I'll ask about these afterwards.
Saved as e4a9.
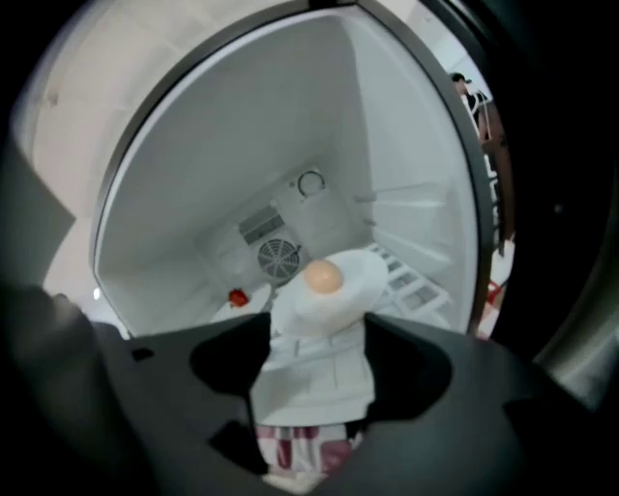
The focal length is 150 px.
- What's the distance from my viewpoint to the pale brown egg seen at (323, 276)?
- 0.158 m
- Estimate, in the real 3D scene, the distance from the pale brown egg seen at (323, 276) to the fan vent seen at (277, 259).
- 0.144 m
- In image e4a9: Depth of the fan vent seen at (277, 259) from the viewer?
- 0.278 m
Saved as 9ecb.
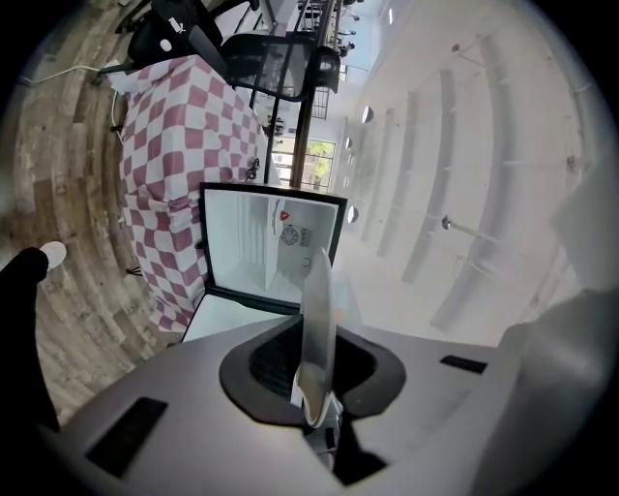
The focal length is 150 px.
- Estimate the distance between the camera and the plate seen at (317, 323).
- 0.091 m
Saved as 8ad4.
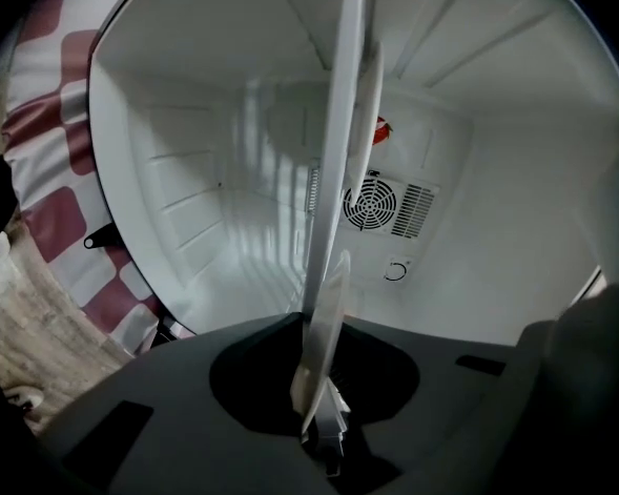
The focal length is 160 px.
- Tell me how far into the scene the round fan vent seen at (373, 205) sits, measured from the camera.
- 0.224 m
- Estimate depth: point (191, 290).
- 0.227 m
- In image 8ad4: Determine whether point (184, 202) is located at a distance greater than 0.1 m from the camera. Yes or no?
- Yes
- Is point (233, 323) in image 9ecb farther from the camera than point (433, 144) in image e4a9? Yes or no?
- Yes
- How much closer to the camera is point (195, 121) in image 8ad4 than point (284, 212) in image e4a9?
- 0.113 m
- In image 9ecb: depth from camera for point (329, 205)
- 0.394 m
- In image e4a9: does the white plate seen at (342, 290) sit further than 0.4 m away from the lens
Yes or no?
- No
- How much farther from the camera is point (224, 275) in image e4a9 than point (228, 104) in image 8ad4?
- 0.124 m
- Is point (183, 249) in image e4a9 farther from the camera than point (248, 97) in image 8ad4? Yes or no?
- Yes
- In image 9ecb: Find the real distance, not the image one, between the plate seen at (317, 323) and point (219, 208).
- 0.535 m
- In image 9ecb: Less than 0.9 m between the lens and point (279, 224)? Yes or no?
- Yes
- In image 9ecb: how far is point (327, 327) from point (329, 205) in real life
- 0.353 m
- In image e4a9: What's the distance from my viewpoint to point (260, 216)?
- 0.260 m
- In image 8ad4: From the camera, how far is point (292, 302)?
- 0.284 m
